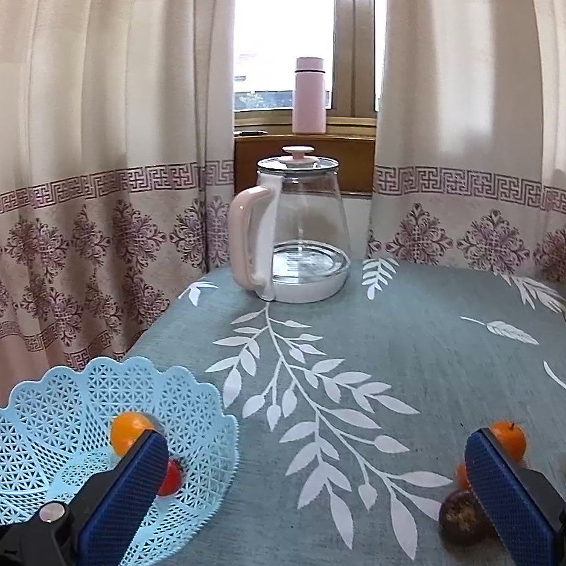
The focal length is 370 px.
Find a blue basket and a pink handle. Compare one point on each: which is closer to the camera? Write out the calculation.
Blue basket: at (31, 452), depth ~ 22.7 cm
Pink handle: at (238, 221), depth ~ 42.2 cm
Comparison: 22.7 < 42.2
Closer to the camera: blue basket
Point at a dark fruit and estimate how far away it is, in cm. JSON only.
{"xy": [463, 521], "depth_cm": 21.0}
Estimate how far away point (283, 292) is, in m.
0.513
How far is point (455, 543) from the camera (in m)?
0.212
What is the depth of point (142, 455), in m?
0.094
